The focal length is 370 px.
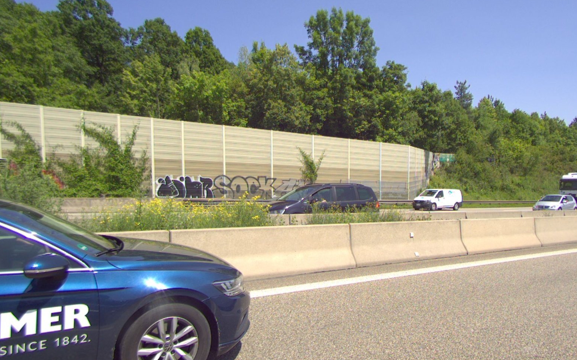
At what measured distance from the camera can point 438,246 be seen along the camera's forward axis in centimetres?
844

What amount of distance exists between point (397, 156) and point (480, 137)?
28563 mm

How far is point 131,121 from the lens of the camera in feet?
77.6

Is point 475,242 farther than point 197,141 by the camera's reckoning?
No

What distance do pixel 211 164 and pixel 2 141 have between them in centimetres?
1201

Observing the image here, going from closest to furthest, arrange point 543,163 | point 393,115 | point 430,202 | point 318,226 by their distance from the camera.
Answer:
point 318,226, point 430,202, point 393,115, point 543,163

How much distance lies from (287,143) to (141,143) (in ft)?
36.5

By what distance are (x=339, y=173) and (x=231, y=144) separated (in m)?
10.6

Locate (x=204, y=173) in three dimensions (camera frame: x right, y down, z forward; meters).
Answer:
(-5.99, -0.47, 26.24)

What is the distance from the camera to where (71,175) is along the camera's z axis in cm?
2204

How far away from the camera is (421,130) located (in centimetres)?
4496

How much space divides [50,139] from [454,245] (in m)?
22.3

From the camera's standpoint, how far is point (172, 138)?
25036mm

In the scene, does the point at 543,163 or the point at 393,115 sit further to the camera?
the point at 543,163

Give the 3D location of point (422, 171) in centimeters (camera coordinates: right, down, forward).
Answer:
(1701, -107, 4647)

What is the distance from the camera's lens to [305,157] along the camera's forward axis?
30887mm

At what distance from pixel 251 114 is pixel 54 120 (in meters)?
16.5

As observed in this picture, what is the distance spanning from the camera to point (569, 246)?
10.3 meters

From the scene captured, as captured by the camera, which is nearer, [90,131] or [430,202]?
[90,131]

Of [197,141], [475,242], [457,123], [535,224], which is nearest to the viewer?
[475,242]

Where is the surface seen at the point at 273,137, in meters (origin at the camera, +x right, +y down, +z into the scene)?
(-1.16, -3.24, 29.08)

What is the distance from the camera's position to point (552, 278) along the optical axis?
21.0 ft

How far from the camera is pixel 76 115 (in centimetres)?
2217
